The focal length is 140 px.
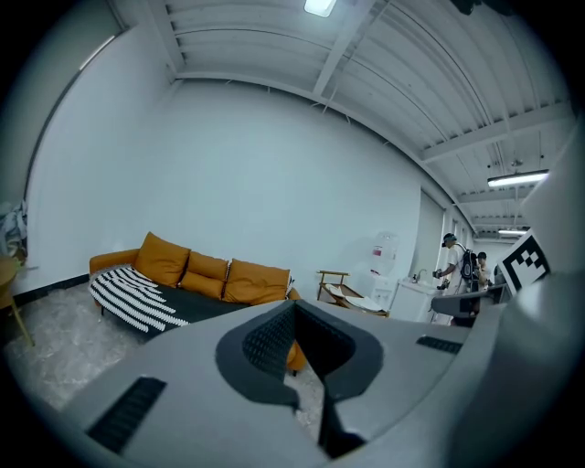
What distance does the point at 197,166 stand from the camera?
112.7 cm

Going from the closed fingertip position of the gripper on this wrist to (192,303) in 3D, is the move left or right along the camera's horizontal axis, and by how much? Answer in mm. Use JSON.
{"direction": "left", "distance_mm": 712}

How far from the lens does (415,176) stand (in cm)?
174.6

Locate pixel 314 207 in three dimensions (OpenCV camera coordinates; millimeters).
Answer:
(234, -263, 1396)

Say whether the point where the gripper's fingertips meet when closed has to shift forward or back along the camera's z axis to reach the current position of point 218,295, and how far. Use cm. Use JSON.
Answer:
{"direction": "forward", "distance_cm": 87.5}

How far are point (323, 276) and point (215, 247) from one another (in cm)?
108.8

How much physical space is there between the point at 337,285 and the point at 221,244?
1217 mm

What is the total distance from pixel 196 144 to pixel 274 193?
3.245ft

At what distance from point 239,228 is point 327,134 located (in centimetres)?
145.0

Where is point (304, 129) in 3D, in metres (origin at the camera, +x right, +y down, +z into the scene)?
(0.144, -1.182, 1.347)

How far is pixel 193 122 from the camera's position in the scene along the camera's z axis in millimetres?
1074

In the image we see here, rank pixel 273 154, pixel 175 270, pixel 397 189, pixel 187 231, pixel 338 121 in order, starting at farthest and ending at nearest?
pixel 397 189 > pixel 338 121 > pixel 273 154 > pixel 187 231 > pixel 175 270

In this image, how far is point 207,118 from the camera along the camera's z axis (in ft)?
3.629

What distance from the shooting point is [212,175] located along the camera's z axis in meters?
1.165

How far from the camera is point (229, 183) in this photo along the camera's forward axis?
1209mm

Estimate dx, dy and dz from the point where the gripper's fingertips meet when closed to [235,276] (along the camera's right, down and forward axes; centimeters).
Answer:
(-48.2, 30.8, 97.1)

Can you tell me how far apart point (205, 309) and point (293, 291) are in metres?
0.775

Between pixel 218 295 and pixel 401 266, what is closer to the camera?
pixel 218 295

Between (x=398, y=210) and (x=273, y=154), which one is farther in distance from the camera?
(x=398, y=210)

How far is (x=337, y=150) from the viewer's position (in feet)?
4.711

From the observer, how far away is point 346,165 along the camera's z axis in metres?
1.463

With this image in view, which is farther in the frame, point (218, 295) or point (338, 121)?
point (338, 121)

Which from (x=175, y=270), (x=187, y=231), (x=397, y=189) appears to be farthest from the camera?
(x=397, y=189)

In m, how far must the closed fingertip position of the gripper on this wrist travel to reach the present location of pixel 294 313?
0.016

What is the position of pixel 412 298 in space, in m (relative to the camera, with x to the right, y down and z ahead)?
(1.619, 0.876, 1.404)

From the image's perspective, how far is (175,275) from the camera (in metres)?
0.908

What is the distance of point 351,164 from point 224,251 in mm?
1687
